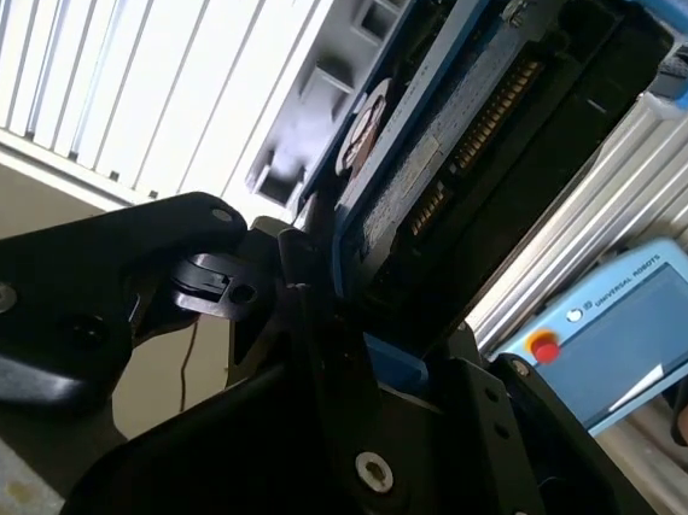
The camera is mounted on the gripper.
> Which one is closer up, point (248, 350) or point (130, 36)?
It looks like point (248, 350) is nearer.
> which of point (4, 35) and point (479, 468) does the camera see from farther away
Probably point (4, 35).
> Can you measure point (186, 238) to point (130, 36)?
About 394 mm apart.
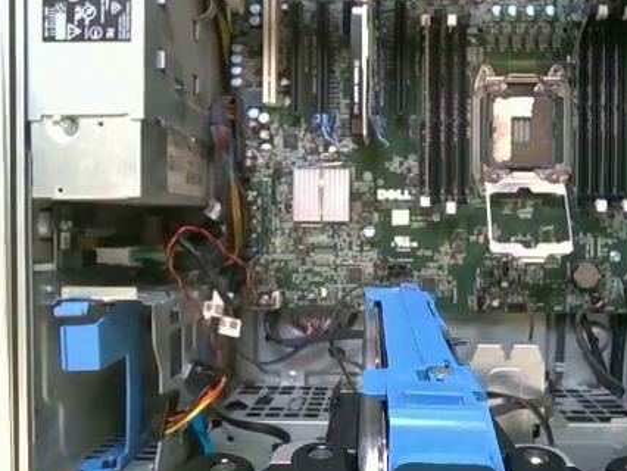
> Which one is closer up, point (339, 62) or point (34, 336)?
It looks like point (34, 336) is nearer.
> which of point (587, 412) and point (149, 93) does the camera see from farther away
Probably point (587, 412).
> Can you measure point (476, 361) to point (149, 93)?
About 261 mm apart.
